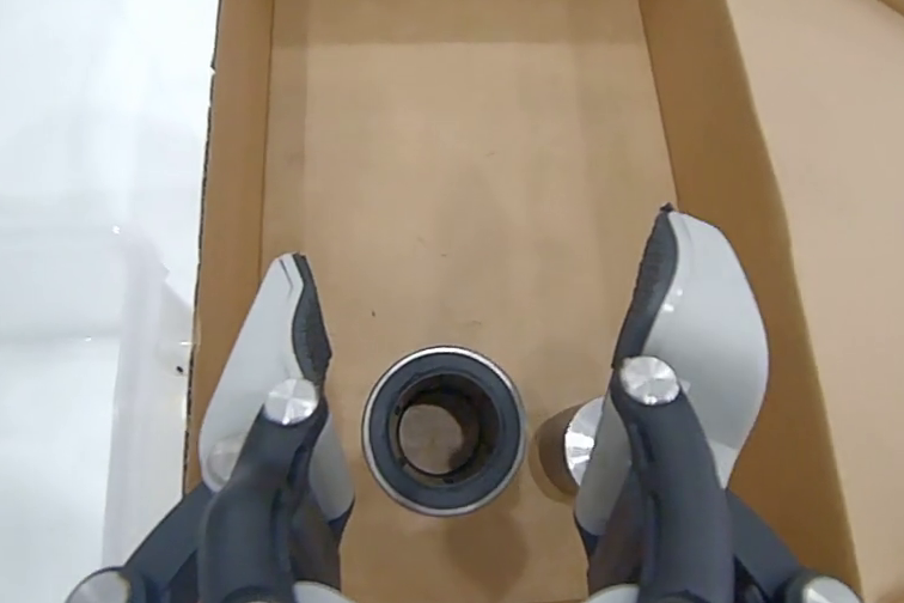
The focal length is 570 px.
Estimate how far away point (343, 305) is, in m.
0.257
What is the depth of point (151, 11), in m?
0.297
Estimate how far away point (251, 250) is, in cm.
24.7
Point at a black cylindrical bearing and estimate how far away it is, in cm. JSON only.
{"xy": [456, 381], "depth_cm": 19.3}
